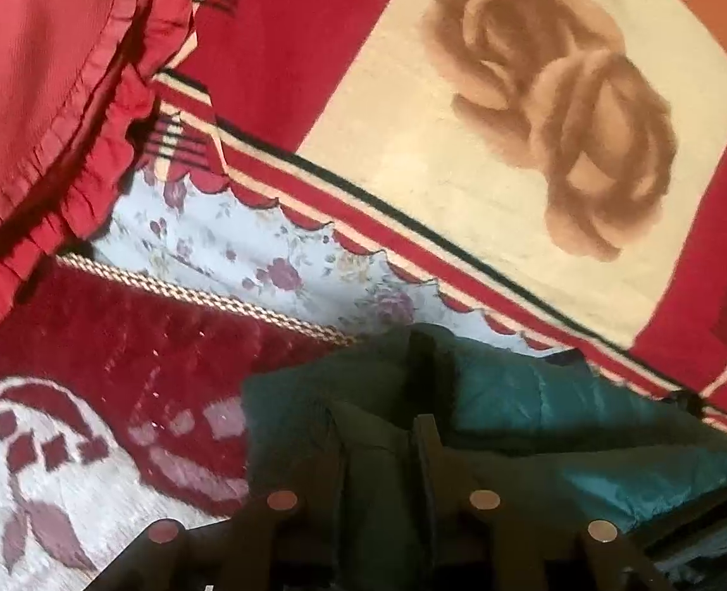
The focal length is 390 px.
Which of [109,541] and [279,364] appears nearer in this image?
[109,541]

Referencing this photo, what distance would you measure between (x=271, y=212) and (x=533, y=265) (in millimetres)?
174

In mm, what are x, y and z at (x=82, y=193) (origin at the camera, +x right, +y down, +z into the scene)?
(-207, -81, 230)

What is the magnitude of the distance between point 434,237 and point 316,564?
0.209 meters

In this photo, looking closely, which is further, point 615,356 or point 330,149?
point 615,356

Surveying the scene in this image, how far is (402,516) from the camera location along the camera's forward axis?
87mm

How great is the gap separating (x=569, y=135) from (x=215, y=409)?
0.288m

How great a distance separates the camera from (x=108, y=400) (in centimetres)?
21.5

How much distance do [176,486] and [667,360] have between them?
37.7cm

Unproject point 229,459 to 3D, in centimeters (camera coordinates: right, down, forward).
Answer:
(-7.9, 9.3, 20.5)

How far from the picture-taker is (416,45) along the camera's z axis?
0.683 ft

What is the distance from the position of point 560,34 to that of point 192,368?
32.9cm

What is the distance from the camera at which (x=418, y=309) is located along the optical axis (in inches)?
10.25

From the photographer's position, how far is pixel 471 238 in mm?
243

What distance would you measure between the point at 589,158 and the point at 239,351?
10.58 inches

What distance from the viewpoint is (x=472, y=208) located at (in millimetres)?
238

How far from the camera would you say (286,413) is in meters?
0.182

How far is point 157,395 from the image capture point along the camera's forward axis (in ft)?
0.736

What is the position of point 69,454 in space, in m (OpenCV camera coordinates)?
(-0.187, 0.093, 0.181)

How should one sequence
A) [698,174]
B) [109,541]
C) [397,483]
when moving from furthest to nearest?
1. [698,174]
2. [109,541]
3. [397,483]

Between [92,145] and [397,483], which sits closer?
[397,483]

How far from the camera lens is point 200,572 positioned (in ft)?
0.207

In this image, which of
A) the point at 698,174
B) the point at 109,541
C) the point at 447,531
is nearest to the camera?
the point at 447,531
